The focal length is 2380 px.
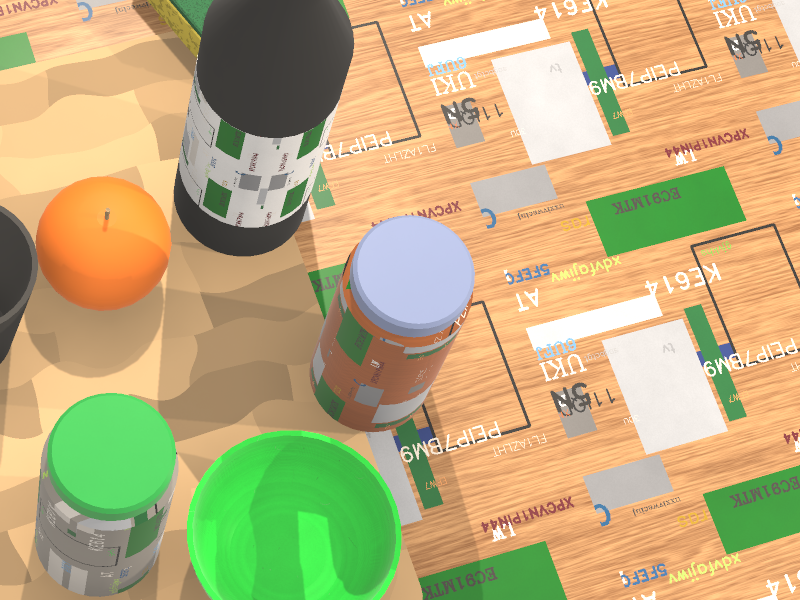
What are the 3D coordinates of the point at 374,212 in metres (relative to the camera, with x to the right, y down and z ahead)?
(-0.015, -0.050, 1.364)

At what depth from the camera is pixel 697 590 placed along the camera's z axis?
130.8cm

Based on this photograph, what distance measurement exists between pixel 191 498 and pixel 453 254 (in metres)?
0.210

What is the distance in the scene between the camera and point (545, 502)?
1313mm

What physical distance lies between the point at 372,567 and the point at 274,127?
0.798 ft

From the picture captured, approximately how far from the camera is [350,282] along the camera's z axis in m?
1.188

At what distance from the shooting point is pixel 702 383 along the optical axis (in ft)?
4.452

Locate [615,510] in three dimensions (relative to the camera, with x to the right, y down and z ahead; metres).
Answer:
(0.120, 0.117, 1.318)

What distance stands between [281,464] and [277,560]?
2.02 inches

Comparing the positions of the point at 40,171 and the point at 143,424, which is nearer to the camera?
the point at 143,424

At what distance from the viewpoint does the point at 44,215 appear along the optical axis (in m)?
1.277

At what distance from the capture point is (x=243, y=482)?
4.168ft

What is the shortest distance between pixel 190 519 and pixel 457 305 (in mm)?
183

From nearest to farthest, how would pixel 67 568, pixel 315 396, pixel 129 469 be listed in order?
1. pixel 129 469
2. pixel 67 568
3. pixel 315 396

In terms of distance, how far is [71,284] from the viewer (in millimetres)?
1266

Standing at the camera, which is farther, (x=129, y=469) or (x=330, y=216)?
(x=330, y=216)

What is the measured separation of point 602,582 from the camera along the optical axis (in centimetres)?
130.1
